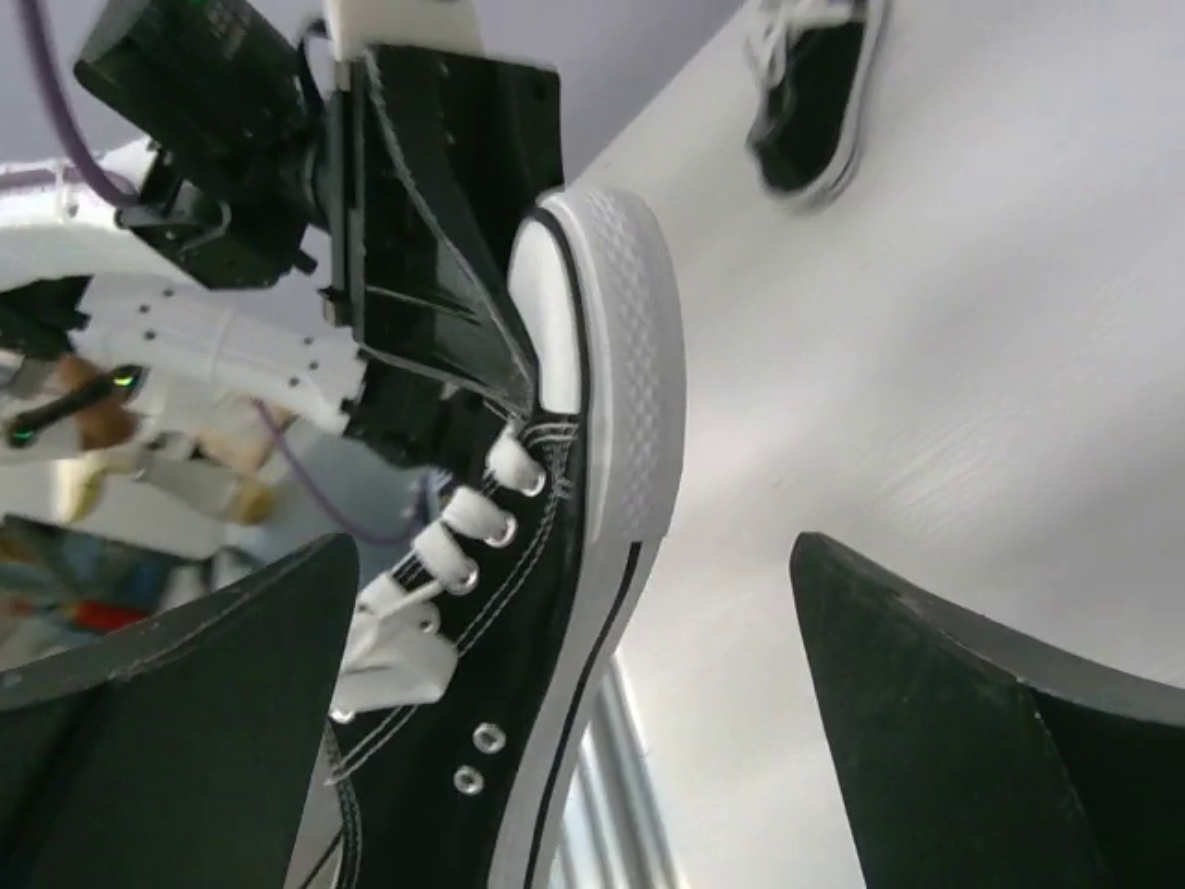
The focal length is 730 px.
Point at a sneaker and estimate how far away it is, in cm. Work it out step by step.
Location: (811, 47)
Edges: (759, 87), (861, 106)
Size in pixels = √((861 - 759)² + (106 - 87)²) = 104 px
True size ≈ 7.0 cm
Depth = focal length × true size / size in pixels = 730 × 7.0 / 104 = 49.1 cm
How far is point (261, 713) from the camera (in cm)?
10.4
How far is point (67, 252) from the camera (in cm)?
38.7
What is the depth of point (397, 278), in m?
0.24
